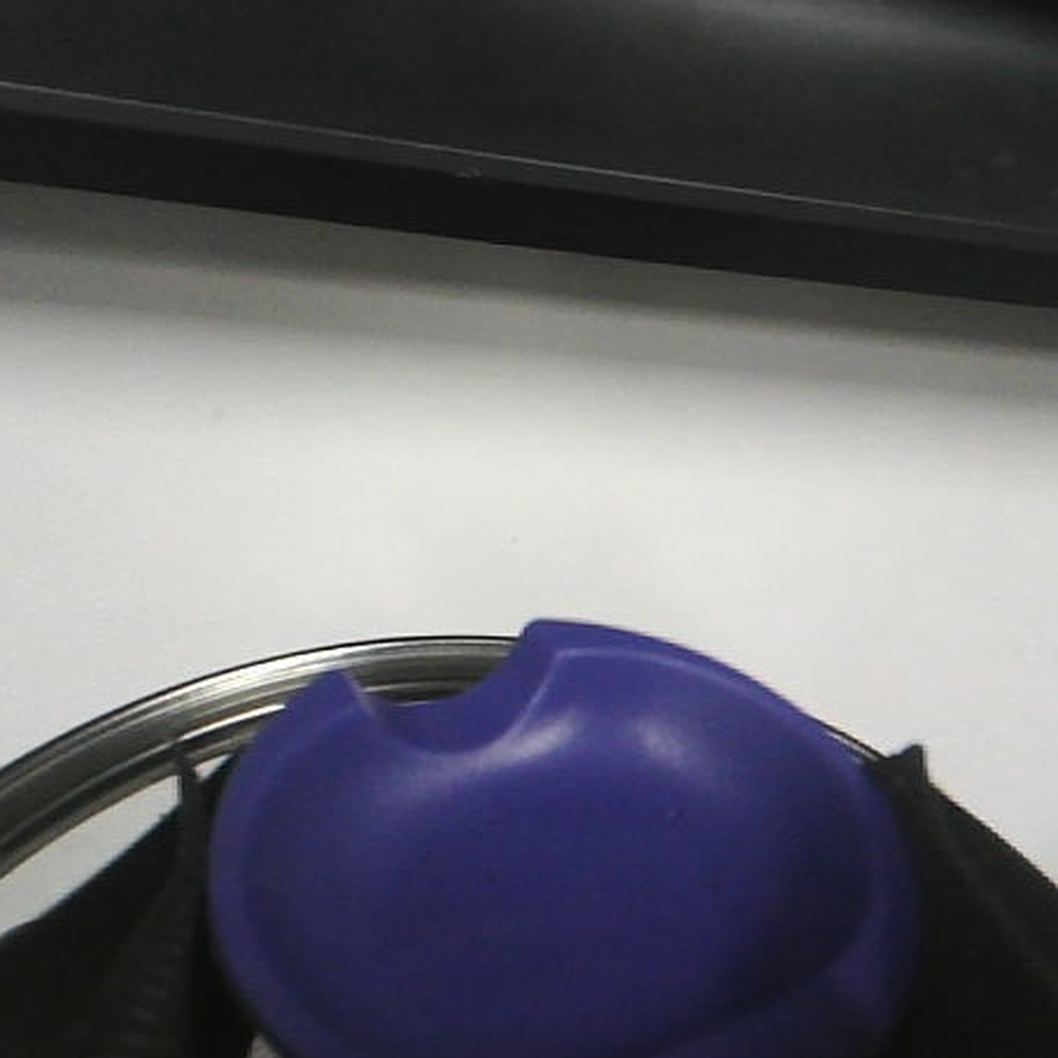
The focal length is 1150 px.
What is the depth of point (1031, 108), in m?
0.365
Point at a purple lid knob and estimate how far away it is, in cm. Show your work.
Location: (593, 879)
Endpoints: (210, 866), (907, 866)
Size in pixels = 907 - 210 = 697 px
Actual size ≈ 5.8 cm
Depth = focal length * actual size / size in pixels = 1150 * 5.8 / 697 = 9.6 cm
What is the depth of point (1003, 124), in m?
0.360
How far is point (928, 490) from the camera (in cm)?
44.6
